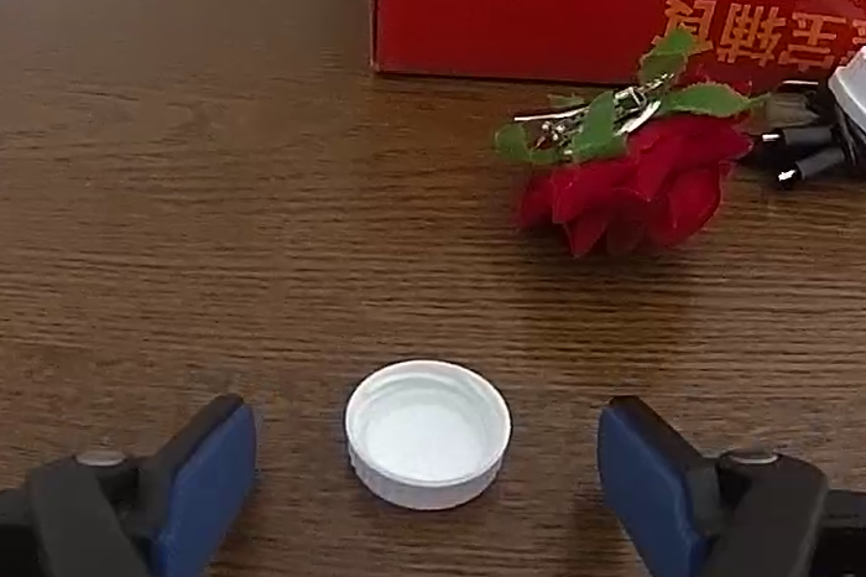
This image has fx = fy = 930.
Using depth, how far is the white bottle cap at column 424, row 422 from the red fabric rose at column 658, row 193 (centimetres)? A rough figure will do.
7

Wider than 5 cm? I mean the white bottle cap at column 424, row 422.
No

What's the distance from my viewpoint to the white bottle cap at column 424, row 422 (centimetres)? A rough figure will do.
17

